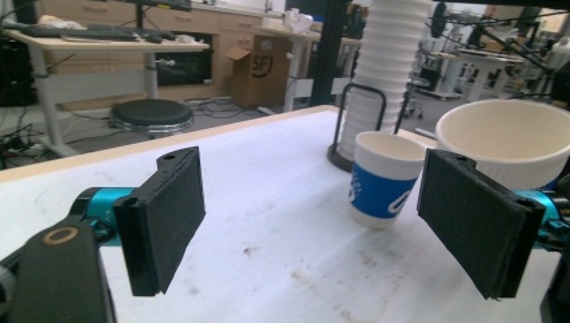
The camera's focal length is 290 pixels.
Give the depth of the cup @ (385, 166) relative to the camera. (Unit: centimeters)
28.8
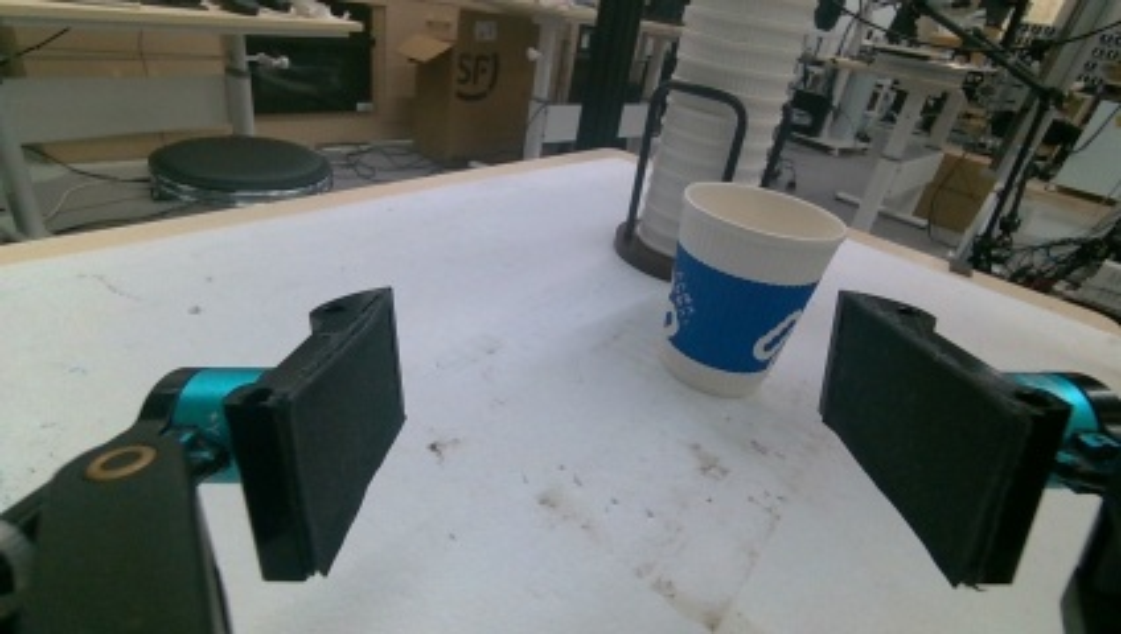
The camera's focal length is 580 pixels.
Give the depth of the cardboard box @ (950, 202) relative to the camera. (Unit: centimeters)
294.9
